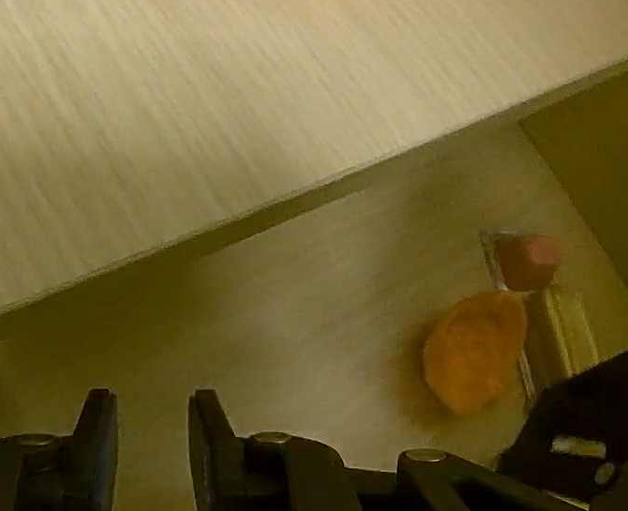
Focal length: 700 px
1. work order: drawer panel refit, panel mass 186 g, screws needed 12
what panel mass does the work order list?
186 g
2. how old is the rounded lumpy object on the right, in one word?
unknown
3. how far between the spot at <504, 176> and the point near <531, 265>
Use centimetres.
5.3 cm
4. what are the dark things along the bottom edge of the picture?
black gripper fingers
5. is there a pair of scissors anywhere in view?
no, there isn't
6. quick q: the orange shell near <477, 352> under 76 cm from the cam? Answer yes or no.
Yes
